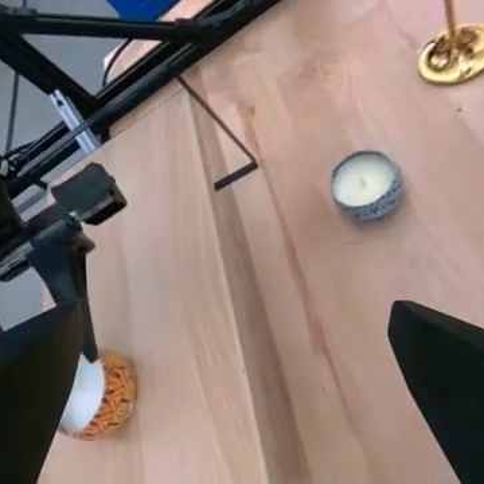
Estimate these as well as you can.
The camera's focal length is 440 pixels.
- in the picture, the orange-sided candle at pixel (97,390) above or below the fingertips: Below
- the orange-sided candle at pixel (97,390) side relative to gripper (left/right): Left
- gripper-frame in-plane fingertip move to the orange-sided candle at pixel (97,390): 7.4 centimetres to the left, 13.5 centimetres down
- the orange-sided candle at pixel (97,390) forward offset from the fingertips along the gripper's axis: 13.9 centimetres
